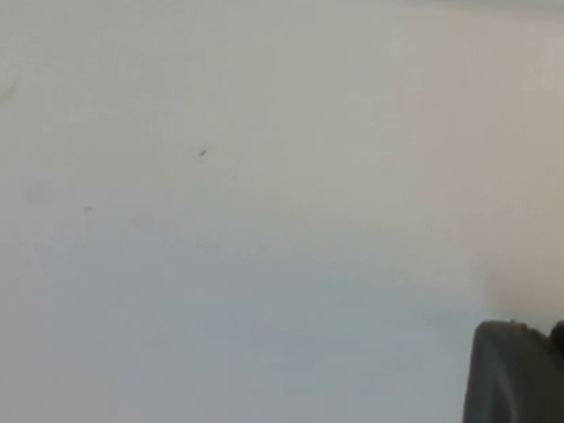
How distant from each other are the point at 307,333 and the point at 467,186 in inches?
5.09

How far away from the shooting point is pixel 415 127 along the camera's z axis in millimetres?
464

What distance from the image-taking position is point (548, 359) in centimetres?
9.9

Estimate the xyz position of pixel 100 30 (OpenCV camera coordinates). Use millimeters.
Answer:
(-113, -113, 508)

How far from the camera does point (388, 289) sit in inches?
15.14

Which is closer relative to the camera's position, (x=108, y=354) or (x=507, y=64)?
(x=108, y=354)

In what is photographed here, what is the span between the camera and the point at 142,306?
1.193 ft

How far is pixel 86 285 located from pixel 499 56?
0.303 metres

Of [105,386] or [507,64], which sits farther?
[507,64]

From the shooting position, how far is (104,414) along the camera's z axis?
318 millimetres

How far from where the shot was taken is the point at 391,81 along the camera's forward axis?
19.49 inches

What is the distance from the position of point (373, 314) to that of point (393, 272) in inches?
1.08

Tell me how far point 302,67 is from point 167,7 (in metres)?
0.104

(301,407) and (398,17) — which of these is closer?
(301,407)

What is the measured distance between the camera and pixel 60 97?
46.0cm

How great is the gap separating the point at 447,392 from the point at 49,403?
0.531 feet

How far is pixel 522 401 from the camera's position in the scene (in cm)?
9.0

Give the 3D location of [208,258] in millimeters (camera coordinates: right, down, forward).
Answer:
(-35, 22, 389)

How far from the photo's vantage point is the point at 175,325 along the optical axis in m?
0.357

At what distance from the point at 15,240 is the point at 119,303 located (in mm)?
64

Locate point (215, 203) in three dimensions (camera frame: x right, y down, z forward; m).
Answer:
(-0.034, -0.004, 0.413)
